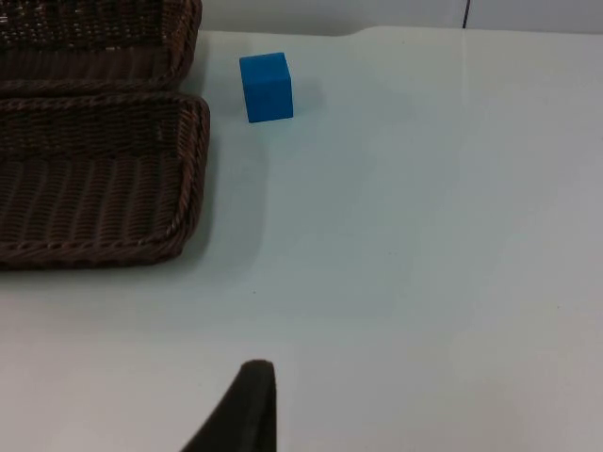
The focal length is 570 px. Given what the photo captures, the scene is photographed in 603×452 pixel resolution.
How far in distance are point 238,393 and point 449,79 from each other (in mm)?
622

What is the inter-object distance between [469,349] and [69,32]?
58.2cm

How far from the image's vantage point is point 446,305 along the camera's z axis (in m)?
0.457

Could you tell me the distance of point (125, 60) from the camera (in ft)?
2.225

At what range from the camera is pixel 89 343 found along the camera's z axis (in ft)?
1.471

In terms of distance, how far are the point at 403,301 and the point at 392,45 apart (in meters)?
0.378

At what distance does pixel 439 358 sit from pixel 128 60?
1.623ft

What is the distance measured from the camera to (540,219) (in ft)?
1.679

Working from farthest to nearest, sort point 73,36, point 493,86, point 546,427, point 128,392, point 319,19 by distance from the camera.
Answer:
point 319,19
point 73,36
point 493,86
point 128,392
point 546,427

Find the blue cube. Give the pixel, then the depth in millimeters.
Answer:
(266, 87), 584 millimeters

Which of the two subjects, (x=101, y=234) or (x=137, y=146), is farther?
(x=137, y=146)

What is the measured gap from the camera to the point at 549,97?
62.5cm

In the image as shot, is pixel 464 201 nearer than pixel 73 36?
Yes

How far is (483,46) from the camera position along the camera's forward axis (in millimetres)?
695

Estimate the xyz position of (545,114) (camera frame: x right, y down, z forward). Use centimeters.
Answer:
(25.7, -13.4, 60.6)

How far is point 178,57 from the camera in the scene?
1.922ft

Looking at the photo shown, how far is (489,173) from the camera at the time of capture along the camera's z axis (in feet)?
1.815

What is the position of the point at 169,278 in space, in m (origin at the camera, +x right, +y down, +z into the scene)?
(-0.111, 0.030, 0.486)
